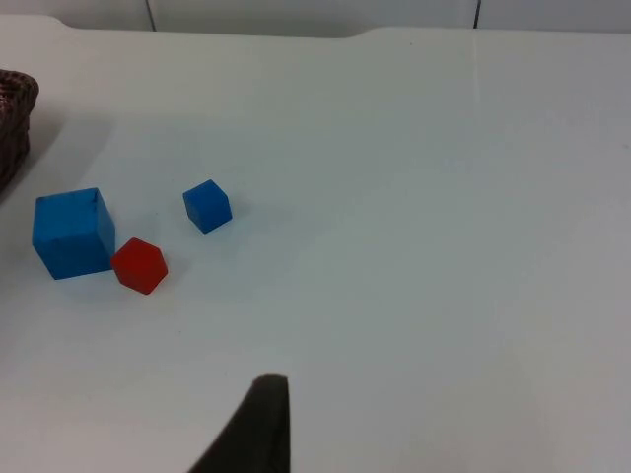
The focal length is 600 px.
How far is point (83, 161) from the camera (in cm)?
59.4
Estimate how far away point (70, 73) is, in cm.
69.3
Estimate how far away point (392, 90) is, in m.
0.649
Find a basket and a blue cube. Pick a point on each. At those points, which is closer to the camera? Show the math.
Basket: at (18, 88), depth ~ 54.0 cm
Blue cube: at (73, 226), depth ~ 46.7 cm
Comparison: 46.7 < 54.0
Closer: blue cube
